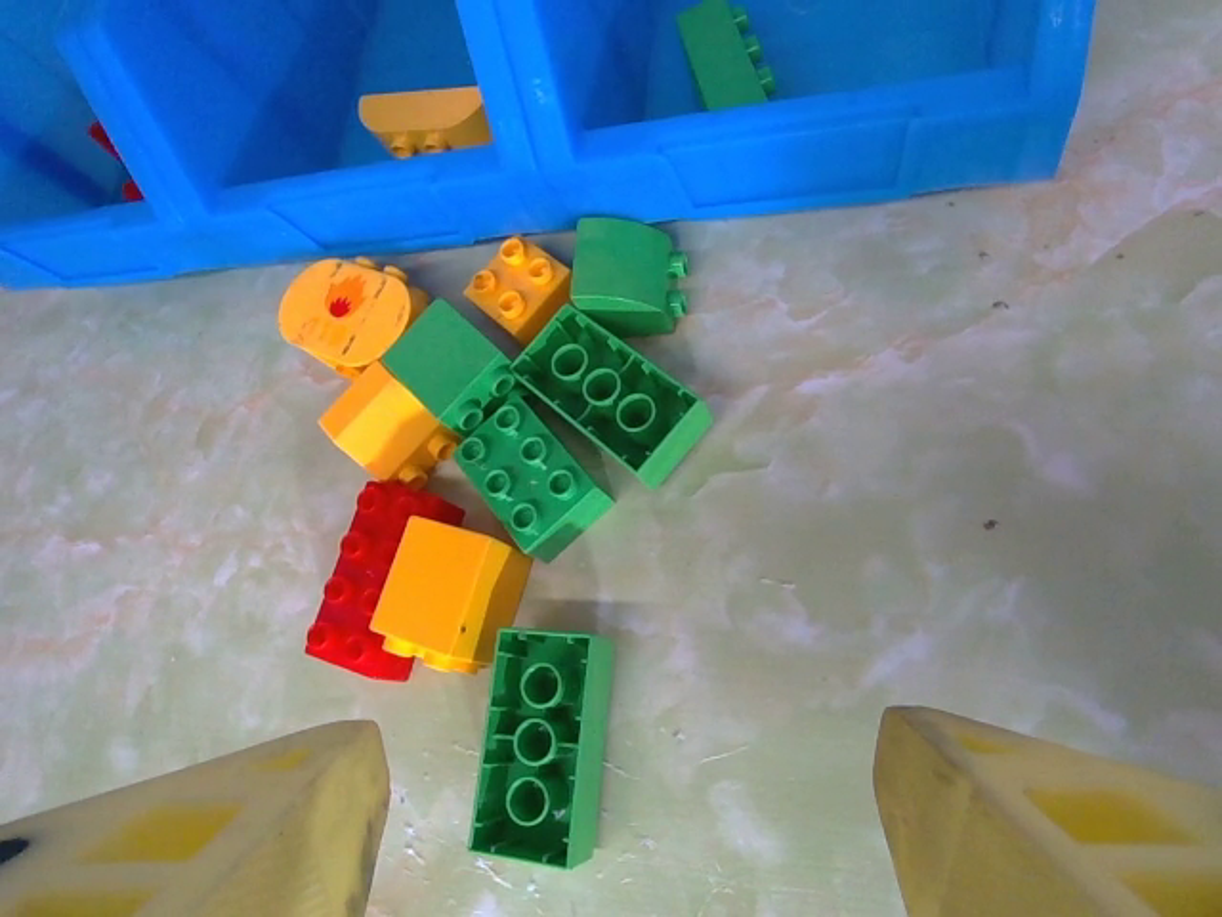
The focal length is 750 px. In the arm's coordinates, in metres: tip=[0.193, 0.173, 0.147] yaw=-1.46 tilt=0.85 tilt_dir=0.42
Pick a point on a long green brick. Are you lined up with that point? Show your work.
Long green brick: pixel (541, 744)
Spot straight below the gripper: (788, 742)
Error right in the picture ≈ -0.070 m
Error up in the picture ≈ 0.001 m
Picture right, in the arm's axes = (cos(yaw), sin(yaw)) = (cos(-1.46), sin(-1.46)) = (0.111, -0.994)
Picture up, in the arm's axes = (-sin(yaw), cos(yaw)) = (0.994, 0.111)
Move = error right × picture right + error up × picture up = -0.070 × (0.111, -0.994) + 0.001 × (0.994, 0.111) = (-0.007, 0.070) m
New position = tip + move = (0.193, 0.173) + (-0.007, 0.070) = (0.186, 0.243) m
Length of the move = √((-0.007)² + 0.070²) = 0.070 m
Lined up (within 0.02 m)? 0.070 ≥ 0.02, so no
